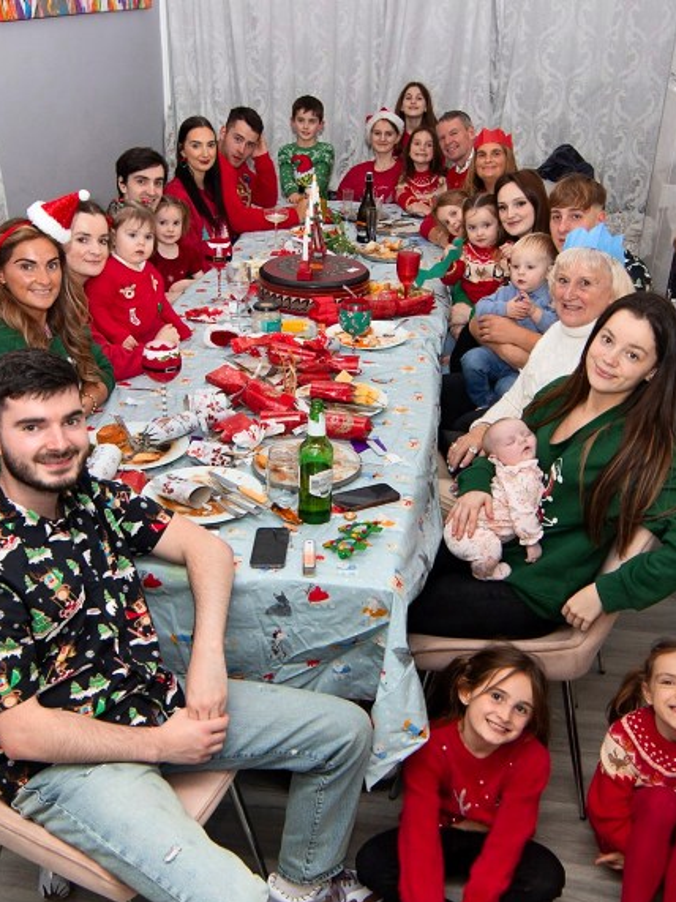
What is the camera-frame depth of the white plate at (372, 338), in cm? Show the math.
Edges: (328, 337), (407, 341)
Actual span across the line of sight ≈ 22.8 cm
Span in pixels = √((407 - 328)² + (341 - 337)²) = 79 px
Focal length ≈ 960 px
Distance from the camera = focal length × actual span / span in pixels = 960 × 22.8 / 79 = 277.1 cm
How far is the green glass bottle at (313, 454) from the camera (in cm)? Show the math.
Edges: (317, 398), (314, 525)
Actual span across the line of sight ≈ 24.4 cm
Span in pixels = √((317 - 314)² + (525 - 398)²) = 127 px
Distance from the camera = focal length × actual span / span in pixels = 960 × 24.4 / 127 = 184.4 cm
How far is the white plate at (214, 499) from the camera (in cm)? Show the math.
Edges: (144, 494), (267, 494)
Actual span across the line of sight ≈ 24.7 cm
Span in pixels = 267 - 144 = 123 px
Distance from the camera = focal length × actual span / span in pixels = 960 × 24.7 / 123 = 192.8 cm
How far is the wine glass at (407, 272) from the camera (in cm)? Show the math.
Edges: (409, 248), (405, 295)
Actual span across the line of sight ≈ 15.4 cm
Span in pixels = √((409 - 405)² + (295 - 248)²) = 47 px
Distance from the camera = focal length × actual span / span in pixels = 960 × 15.4 / 47 = 314.6 cm
